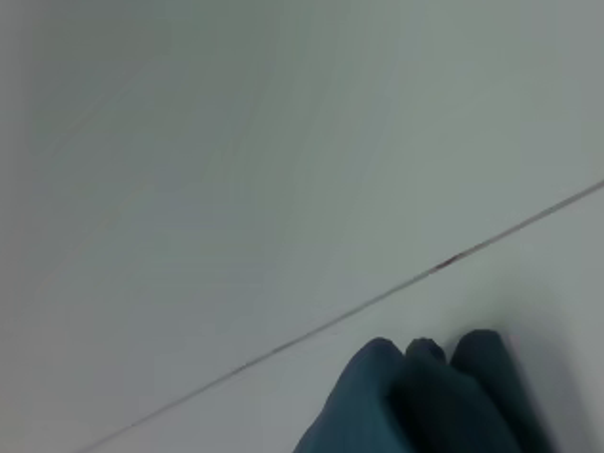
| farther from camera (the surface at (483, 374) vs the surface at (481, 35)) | The surface at (481, 35) |
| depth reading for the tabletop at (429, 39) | 56.4 cm |
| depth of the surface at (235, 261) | 62.9 cm |
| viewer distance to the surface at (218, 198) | 66.7 cm |
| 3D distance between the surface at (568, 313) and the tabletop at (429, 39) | 18.1 cm |
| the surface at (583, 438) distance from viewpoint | 41.4 cm |
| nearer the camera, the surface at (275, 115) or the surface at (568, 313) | The surface at (568, 313) |
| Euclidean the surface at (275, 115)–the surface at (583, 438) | 29.8 cm |
